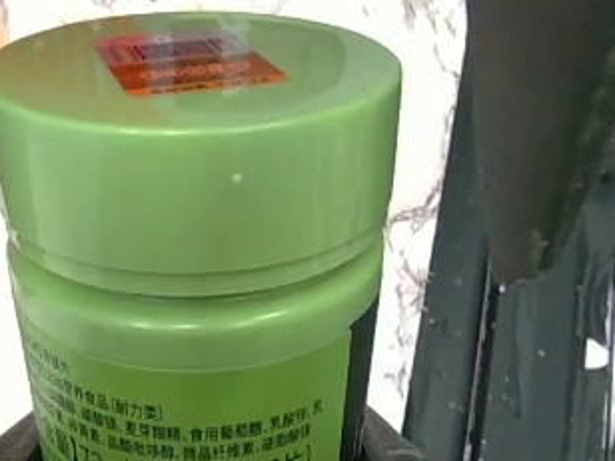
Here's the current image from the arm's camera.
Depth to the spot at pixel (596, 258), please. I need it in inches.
16.4 inches

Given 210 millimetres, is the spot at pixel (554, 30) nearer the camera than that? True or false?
true

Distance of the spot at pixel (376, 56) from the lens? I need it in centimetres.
9.6 centimetres

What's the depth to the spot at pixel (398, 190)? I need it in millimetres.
411 millimetres

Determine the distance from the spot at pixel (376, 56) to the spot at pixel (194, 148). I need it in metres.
0.032 metres

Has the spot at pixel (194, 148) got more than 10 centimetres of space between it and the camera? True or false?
false

